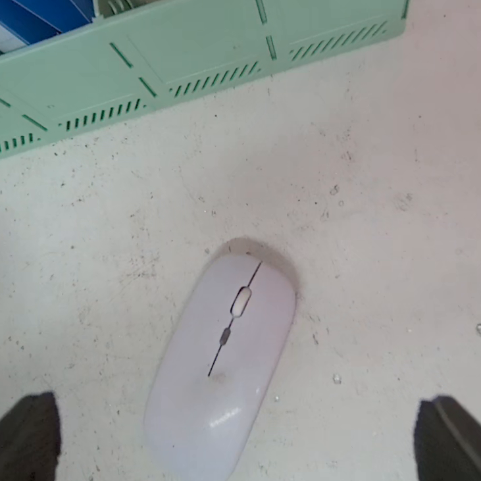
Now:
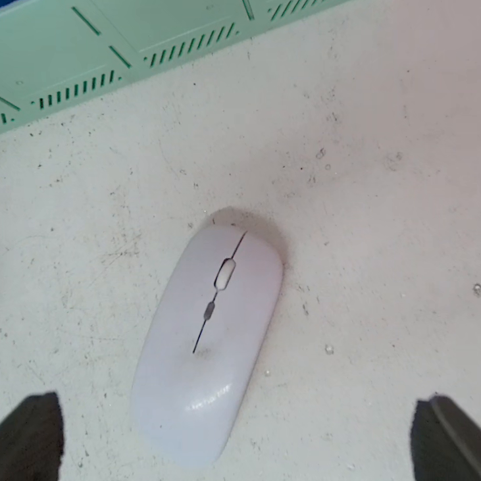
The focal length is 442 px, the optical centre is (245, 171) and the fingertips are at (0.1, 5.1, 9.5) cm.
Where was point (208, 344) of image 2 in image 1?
[223, 369]
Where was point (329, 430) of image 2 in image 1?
[334, 458]
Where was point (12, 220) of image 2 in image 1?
[33, 235]
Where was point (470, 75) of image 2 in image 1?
[478, 124]
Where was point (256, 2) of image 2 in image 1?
[280, 44]
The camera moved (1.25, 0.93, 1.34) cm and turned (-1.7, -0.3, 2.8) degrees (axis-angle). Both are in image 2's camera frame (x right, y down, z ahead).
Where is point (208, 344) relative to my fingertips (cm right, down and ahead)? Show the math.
Same point in image 1: (223, 369)
Lens distortion: small
Without the rotation = (223, 369) rotated by (1.7, 0.3, -2.8) degrees = (235, 354)
Shift in x = 235 - 208 = 27 px
Pixels from centre = 235 - 245 = -10 px
Depth = (focal length * move right - pixels from centre * move ahead) / shift = (442 * 1.25 - (-10) * 1.34) / 27 = (552.5 - (-13.4)) / 27 = 565.9 / 27 = 21.0 cm
Right of the camera ~ -1.7 cm
Down from the camera ~ 7.7 cm
From the fingertips = (right, down, depth) - fingertips = (-1.7, 7.7, 21.0) - (0.1, 5.1, 9.5) = (-1.8, 2.6, 11.5) cm
Between the fingers? no
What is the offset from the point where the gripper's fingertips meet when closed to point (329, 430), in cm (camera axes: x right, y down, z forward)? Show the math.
Same point in image 1: (334, 458)
Lens distortion: small
Without the rotation = (334, 458) rotated by (1.7, 0.3, -2.8) degrees = (348, 435)
Shift in x = 348 - 329 = 19 px
Pixels from centre = 348 - 245 = 103 px
Depth = (focal length * move right - pixels from centre * move ahead) / shift = (442 * 1.25 - 103 * 1.34) / 19 = (552.5 - 138.02) / 19 = 414.48 / 19 = 21.8 cm
Right of the camera ~ 4.2 cm
Down from the camera ~ 11.9 cm
From the fingertips = (right, down, depth) - fingertips = (4.2, 11.9, 21.8) - (0.1, 5.1, 9.5) = (4.1, 6.8, 12.3) cm
Between the fingers? no
